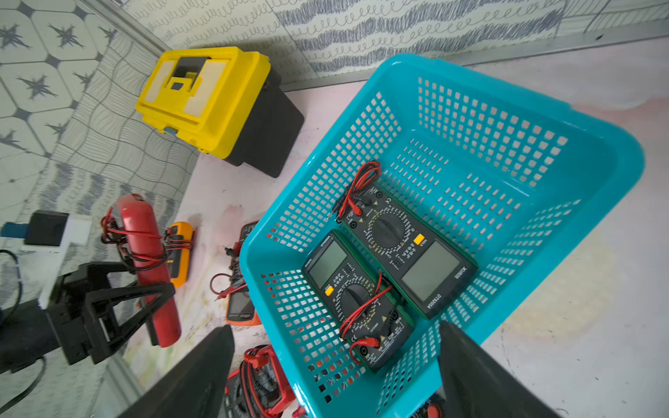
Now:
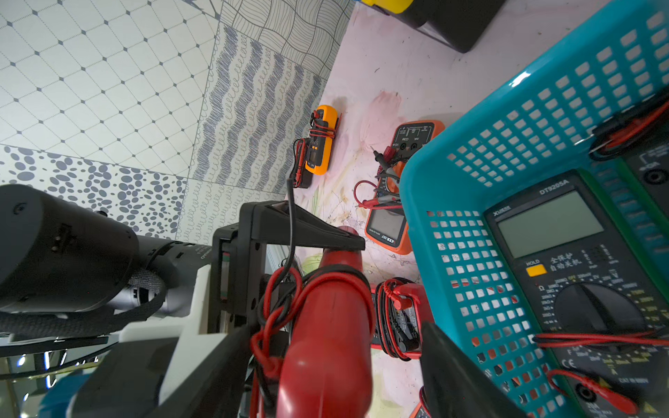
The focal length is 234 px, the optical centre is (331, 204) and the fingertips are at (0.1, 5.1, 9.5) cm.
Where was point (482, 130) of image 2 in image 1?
[279, 217]
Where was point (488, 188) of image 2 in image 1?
[301, 252]
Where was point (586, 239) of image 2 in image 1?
[342, 263]
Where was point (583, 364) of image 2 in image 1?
[358, 334]
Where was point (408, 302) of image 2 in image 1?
[265, 359]
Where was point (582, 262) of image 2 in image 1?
[344, 275]
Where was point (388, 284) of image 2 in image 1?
[248, 353]
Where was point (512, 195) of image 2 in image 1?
[311, 252]
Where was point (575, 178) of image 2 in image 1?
[332, 234]
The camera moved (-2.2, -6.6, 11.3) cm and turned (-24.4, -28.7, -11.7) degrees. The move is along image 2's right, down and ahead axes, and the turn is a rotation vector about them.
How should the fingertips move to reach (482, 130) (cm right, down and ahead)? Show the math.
Match in image 1: (279, 217)
Lens distortion: small
With the camera's turn undone = (279, 217) rotated by (24.4, 28.7, 11.7) degrees = (410, 112)
Shift in x = 410 - 482 = -72 px
Pixels from centre = 410 - 331 = 79 px
Depth = (focal length × move right - pixels from centre × move ahead) / shift = (234 × (-2.2) - 79 × 11.3) / (-72) = (-514.8 - 892.7) / (-72) = -1407.5 / (-72) = 19.5 cm
Right of the camera ≈ 12.5 cm
Down from the camera ≈ -5.7 cm
Offset = (right, down, depth) - fingertips = (12.5, -5.7, 19.5) - (0.1, 5.1, 9.5) = (12.4, -10.8, 10.0) cm
Between the fingers? no
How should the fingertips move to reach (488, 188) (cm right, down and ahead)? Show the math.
Match in image 1: (301, 252)
Lens distortion: small
With the camera's turn undone = (301, 252) rotated by (24.4, 28.7, 11.7) degrees = (425, 155)
Shift in x = 425 - 488 = -63 px
Pixels from centre = 425 - 331 = 94 px
Depth = (focal length × move right - pixels from centre × move ahead) / shift = (234 × (-2.2) - 94 × 11.3) / (-63) = (-514.8 - 1062.2) / (-63) = -1577 / (-63) = 25.0 cm
Right of the camera = (x - centre x) × depth / focal length = (488 - 331) × 25.0 / 234 = 16.8 cm
Down from the camera = (y - centre y) × depth / focal length = (188 - 204) × 25.0 / 234 = -1.7 cm
Offset = (right, down, depth) - fingertips = (16.8, -1.7, 25.0) - (0.1, 5.1, 9.5) = (16.7, -6.8, 15.5) cm
Between the fingers? no
